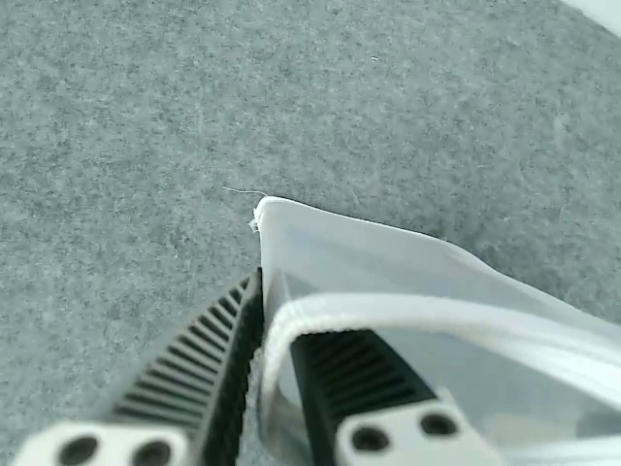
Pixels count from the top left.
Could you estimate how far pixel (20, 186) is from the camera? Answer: 11.6 in.
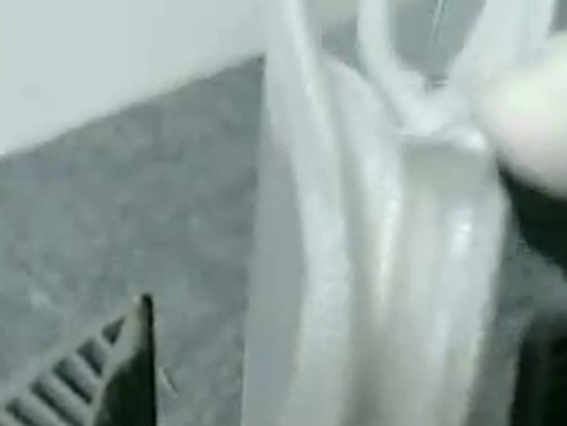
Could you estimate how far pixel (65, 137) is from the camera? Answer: 18.8 in.
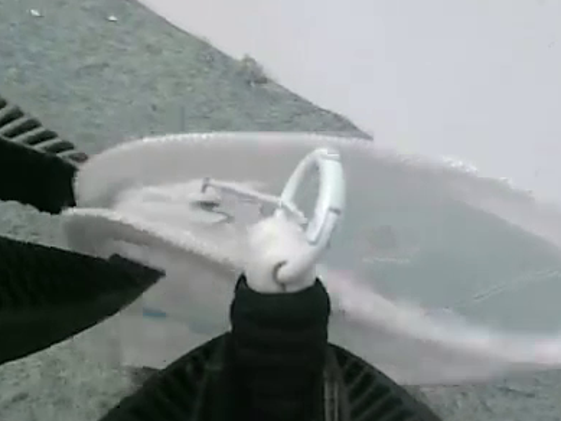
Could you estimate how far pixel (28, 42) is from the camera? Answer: 22.2 in.
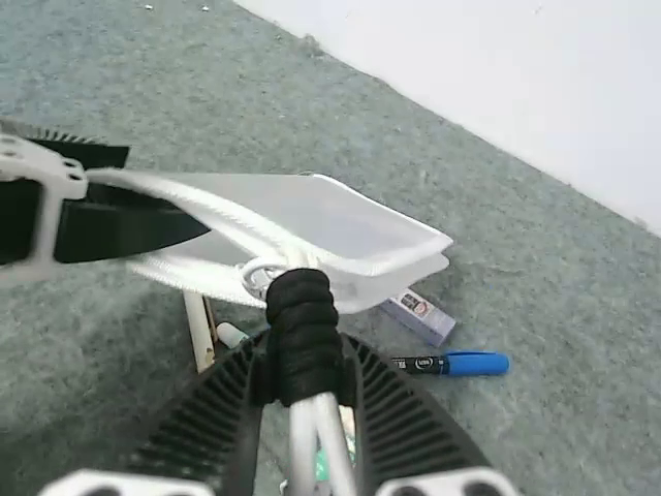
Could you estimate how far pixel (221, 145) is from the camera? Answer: 17.1 in.
